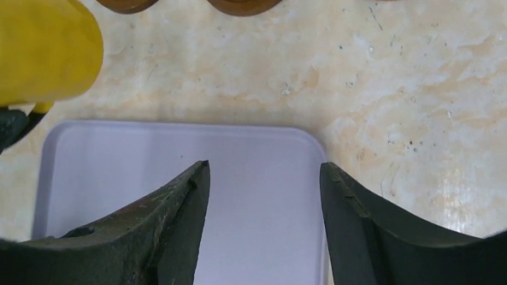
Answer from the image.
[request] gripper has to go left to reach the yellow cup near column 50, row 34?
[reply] Yep.
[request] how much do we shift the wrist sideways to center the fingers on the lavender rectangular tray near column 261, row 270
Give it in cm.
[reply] Left: 0.7 centimetres.
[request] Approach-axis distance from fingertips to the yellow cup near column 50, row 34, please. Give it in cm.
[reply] 9.1 centimetres.
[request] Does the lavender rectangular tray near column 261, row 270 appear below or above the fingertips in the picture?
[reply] Below.
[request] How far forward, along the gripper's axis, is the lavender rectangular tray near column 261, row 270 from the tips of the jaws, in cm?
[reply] 0.9 centimetres.
